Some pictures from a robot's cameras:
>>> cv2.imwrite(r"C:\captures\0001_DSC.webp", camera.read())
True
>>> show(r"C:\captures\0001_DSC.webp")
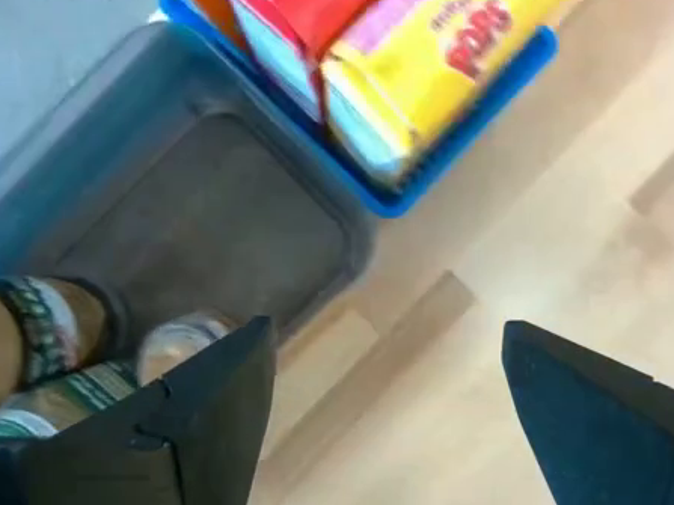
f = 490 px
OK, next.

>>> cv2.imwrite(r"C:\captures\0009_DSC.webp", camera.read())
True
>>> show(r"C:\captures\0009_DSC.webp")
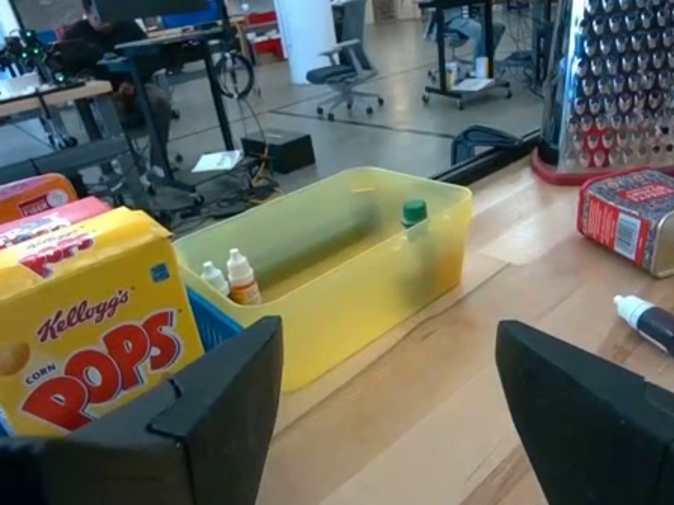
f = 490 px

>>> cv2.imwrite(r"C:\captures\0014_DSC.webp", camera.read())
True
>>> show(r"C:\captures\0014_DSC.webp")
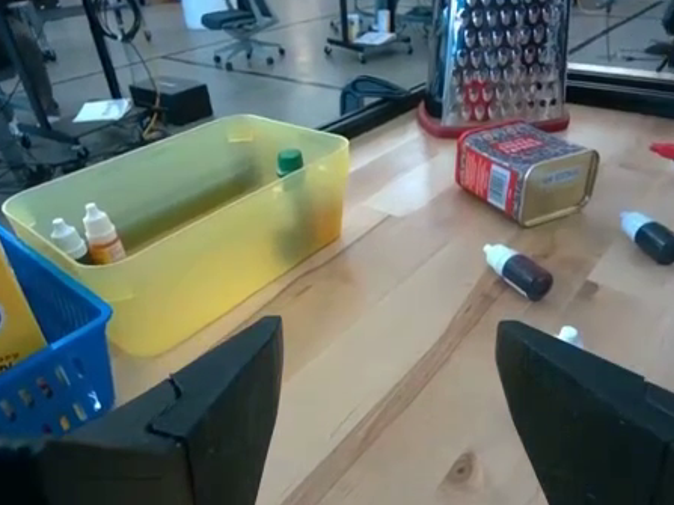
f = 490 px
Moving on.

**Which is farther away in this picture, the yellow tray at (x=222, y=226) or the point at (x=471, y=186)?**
point at (x=471, y=186)

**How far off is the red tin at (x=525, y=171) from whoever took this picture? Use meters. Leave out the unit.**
0.320

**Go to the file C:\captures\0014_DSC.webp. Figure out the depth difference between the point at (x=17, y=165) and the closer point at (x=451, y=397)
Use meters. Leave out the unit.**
2.351

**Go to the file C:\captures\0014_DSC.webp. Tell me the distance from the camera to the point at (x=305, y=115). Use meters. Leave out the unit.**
2.997

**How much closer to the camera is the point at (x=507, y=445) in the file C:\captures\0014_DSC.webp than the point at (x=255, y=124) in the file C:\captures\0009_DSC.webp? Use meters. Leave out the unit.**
3.876

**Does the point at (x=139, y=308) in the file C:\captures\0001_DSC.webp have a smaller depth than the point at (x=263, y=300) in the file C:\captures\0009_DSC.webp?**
yes

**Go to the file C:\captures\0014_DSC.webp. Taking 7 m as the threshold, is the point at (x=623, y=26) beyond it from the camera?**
no

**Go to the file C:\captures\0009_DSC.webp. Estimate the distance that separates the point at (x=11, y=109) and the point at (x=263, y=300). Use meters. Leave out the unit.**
2.474

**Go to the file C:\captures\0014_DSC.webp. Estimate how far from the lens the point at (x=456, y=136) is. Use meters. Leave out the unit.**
0.493

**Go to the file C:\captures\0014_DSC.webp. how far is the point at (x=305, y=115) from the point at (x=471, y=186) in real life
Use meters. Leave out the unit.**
2.754

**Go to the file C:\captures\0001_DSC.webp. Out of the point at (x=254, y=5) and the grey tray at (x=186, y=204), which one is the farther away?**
grey tray at (x=186, y=204)

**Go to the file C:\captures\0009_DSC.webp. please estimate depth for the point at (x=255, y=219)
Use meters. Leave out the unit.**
0.370

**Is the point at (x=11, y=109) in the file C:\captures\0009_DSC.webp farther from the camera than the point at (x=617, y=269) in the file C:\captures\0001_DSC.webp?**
yes

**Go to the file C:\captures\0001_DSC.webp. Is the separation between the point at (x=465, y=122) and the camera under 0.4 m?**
yes

